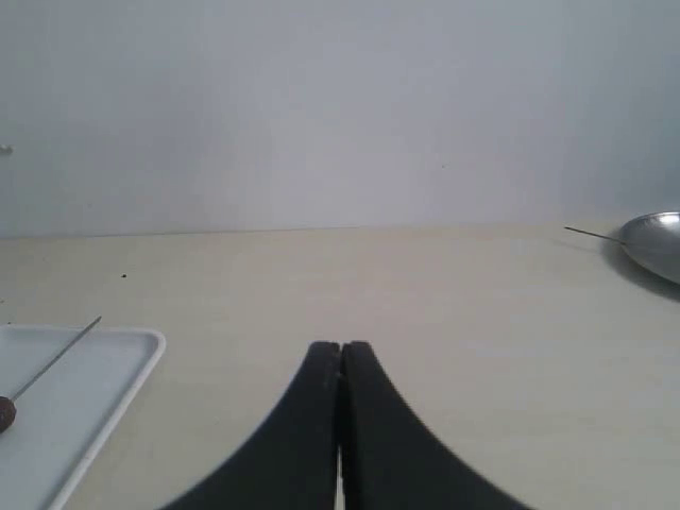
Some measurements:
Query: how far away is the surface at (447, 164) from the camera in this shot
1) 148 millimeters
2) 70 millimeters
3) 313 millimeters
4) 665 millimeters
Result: 4
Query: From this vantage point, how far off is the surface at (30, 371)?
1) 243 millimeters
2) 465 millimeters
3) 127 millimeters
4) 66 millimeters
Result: 2
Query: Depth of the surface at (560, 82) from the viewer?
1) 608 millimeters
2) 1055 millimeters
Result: 1
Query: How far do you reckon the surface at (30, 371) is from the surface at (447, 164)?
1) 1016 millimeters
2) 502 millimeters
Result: 2
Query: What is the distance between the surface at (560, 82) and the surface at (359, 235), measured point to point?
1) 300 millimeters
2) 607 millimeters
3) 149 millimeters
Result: 1
